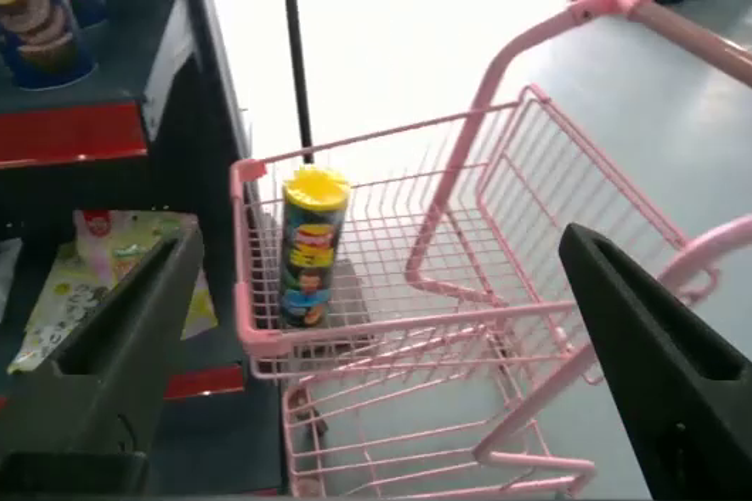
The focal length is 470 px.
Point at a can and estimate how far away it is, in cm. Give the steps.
Position in the image: (311, 244)
Edge pixels: (281, 241), (337, 253)
Apparent size = √((337 − 281)² + (253 − 241)²) = 57 px
Physical size ≈ 6.2 cm
Depth = focal length × physical size / apparent size = 470 × 6.2 / 57 = 51.1 cm
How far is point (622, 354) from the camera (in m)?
0.095
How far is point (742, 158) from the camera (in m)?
2.087
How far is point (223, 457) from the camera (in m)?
0.967
